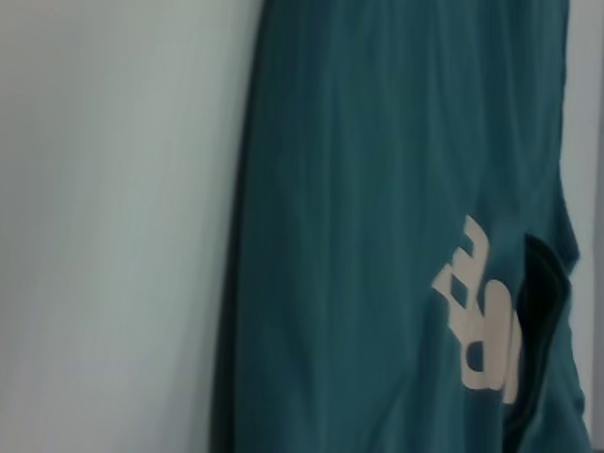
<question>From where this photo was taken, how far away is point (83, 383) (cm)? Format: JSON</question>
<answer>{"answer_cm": 14.6}</answer>
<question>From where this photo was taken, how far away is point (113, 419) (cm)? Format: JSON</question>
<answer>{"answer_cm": 15.4}</answer>
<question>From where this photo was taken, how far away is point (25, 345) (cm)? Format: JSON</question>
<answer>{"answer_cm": 13.3}</answer>
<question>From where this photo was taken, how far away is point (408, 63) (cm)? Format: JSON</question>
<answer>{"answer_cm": 29.3}</answer>
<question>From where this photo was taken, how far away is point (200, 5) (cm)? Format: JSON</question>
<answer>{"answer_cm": 18.2}</answer>
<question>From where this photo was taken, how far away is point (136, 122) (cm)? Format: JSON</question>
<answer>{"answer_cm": 16.1}</answer>
